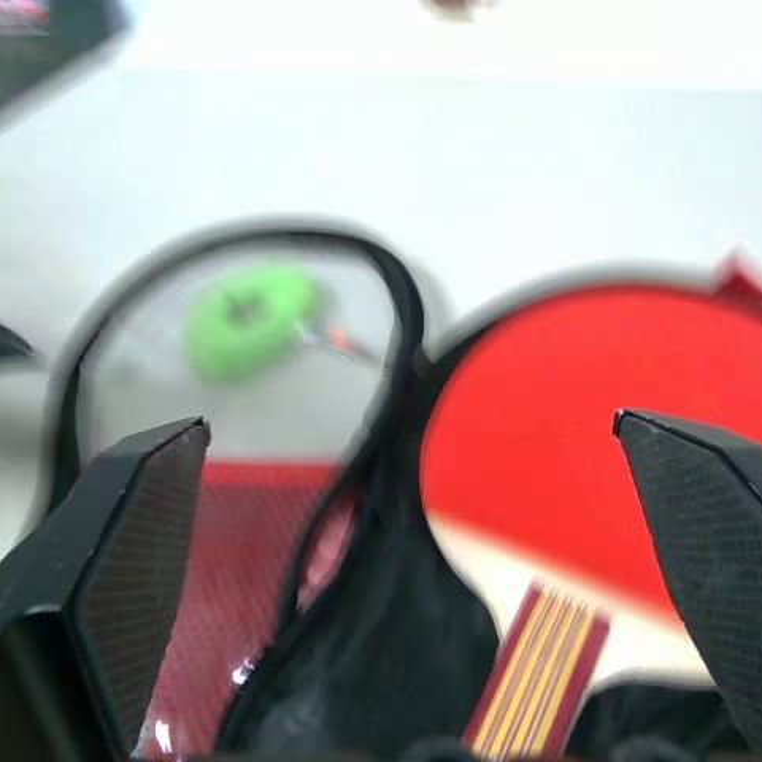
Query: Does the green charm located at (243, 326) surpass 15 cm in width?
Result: No
